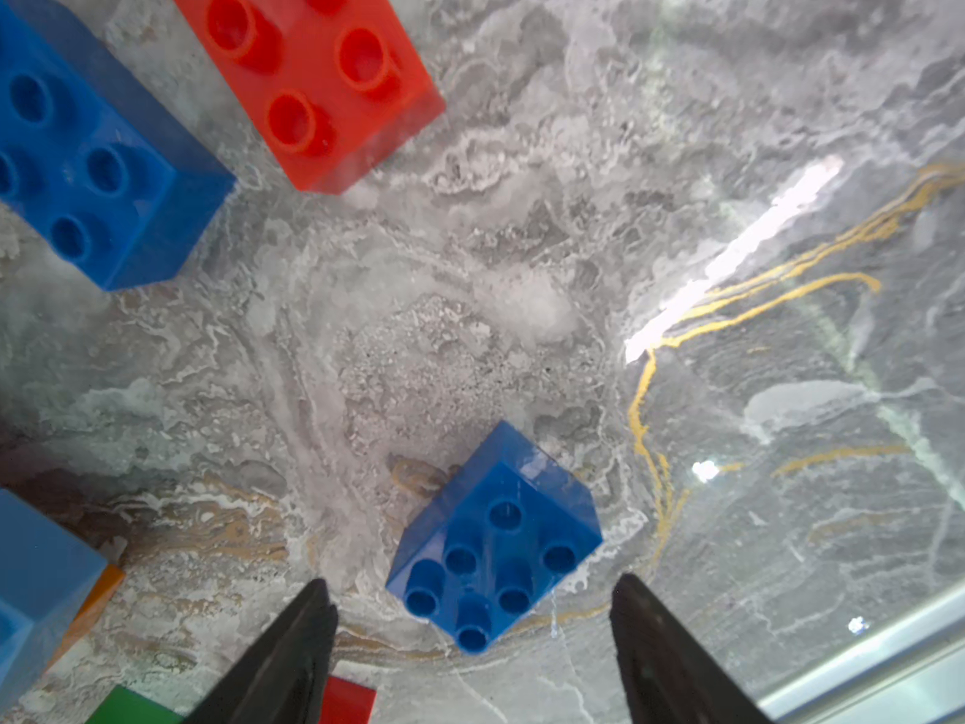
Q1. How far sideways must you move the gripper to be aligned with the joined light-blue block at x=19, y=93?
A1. left by 3.3 inches

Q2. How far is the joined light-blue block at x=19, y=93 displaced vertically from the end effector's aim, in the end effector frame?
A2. up by 3.7 inches

